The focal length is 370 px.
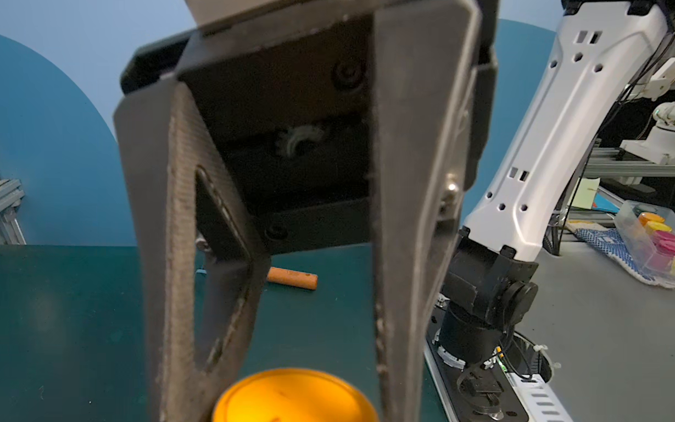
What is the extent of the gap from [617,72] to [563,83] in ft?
0.110

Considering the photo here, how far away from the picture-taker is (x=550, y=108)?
0.367 m

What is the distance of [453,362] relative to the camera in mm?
432

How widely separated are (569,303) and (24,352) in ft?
2.470

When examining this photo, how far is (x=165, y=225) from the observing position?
2.95 inches

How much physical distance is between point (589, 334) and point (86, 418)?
2.078 feet

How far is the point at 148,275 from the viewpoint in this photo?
73 mm

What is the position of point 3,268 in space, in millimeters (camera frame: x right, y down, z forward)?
(-533, 80, 512)

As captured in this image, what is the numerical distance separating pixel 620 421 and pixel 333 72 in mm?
501

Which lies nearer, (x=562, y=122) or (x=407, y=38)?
(x=407, y=38)

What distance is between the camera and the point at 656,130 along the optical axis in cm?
111.9

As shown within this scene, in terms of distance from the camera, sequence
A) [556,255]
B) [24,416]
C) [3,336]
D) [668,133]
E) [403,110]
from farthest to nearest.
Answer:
[668,133], [556,255], [3,336], [24,416], [403,110]

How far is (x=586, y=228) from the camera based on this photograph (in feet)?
2.623

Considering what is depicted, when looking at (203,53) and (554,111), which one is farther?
(554,111)

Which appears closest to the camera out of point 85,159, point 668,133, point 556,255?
point 85,159

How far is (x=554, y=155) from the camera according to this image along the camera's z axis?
366 millimetres

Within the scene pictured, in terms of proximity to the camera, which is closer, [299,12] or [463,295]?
[299,12]

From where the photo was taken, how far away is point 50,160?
582 millimetres

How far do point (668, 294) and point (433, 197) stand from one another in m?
0.773

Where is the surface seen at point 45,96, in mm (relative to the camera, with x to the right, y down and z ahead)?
(-456, -167, 551)

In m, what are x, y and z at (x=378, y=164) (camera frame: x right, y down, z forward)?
(0.007, -0.007, 0.073)

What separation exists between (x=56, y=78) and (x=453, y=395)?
0.688m

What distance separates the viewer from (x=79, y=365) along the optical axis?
0.371 metres
